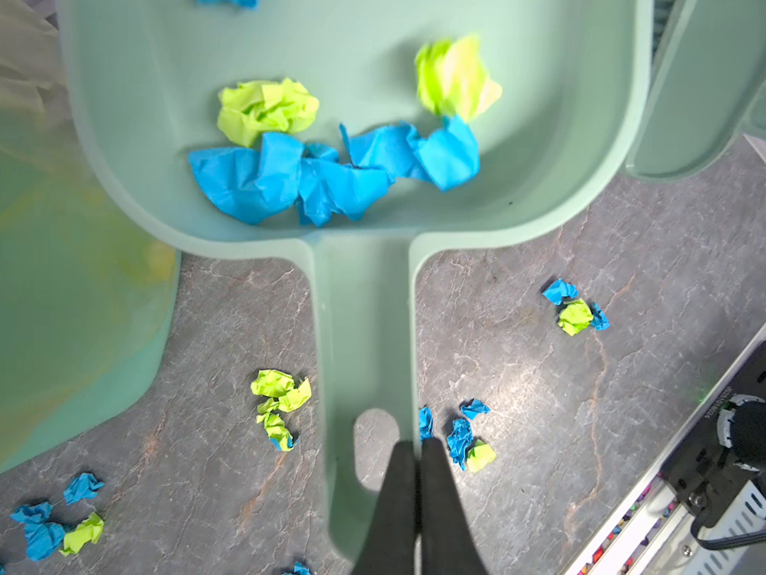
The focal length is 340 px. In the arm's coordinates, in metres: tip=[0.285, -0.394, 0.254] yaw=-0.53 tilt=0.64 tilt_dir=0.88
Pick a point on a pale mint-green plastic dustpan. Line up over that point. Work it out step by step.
Pale mint-green plastic dustpan: pixel (335, 30)
Spot straight below the gripper: (407, 465)
Offset right in the image ≈ -0.023 m
Offset up in the image ≈ 0.121 m
Image right, in the arm's axes = (cos(yaw), sin(yaw)) = (cos(-0.53), sin(-0.53)) = (0.863, -0.506)
Image up, in the arm's axes = (-sin(yaw), cos(yaw)) = (0.506, 0.863)
Move = offset right × image right + offset up × image up = -0.023 × (0.863, -0.506) + 0.121 × (0.506, 0.863) = (0.041, 0.116) m
Goal = tip + move = (0.285, -0.394) + (0.041, 0.116) = (0.326, -0.278) m
Length of the move = √(0.041² + 0.116²) = 0.123 m
Already lined up (within 0.02 m)? 0.123 ≥ 0.02, so no
